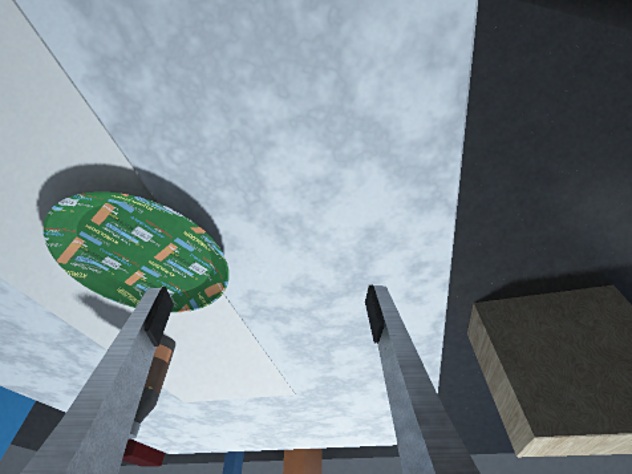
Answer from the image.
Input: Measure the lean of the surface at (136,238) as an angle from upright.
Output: 90°
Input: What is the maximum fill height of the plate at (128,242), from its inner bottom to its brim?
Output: 0.5 inches
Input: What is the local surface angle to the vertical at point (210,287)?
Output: 55°
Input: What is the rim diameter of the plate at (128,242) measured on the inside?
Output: 6.4 inches
